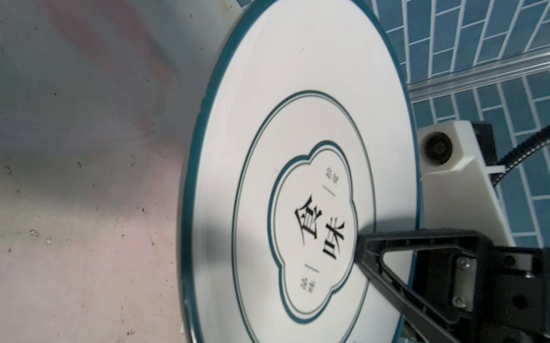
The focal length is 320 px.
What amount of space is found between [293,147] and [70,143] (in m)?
0.14

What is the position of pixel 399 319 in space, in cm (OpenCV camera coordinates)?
(6.8, 7.9, 19.7)

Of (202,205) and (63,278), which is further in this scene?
(63,278)

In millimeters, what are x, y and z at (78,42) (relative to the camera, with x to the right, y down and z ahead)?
(-133, -81, 196)

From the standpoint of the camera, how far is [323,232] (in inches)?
6.19

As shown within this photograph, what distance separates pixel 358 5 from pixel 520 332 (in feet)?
0.54

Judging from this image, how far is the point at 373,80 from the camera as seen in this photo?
6.99 inches

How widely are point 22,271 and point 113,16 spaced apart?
183mm

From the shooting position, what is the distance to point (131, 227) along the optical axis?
217mm

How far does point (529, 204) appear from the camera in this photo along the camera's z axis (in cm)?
72.6

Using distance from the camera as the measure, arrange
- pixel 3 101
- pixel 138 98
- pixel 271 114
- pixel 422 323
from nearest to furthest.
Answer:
pixel 271 114 < pixel 3 101 < pixel 422 323 < pixel 138 98

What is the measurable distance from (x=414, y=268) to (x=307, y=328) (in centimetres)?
9.5

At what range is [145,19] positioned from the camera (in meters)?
0.27

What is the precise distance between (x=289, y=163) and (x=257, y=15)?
0.189 ft

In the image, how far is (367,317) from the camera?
180 millimetres

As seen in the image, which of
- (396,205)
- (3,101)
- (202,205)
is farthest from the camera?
(396,205)

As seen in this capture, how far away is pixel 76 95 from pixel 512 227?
808 millimetres

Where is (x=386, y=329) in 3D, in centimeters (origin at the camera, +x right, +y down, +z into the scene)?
(5.9, 8.2, 19.0)

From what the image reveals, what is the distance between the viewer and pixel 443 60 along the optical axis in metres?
0.75

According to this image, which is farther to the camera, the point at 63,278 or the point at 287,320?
the point at 63,278

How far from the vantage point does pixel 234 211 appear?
0.337ft

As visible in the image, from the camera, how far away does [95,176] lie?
19.4cm

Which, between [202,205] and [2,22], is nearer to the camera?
[202,205]
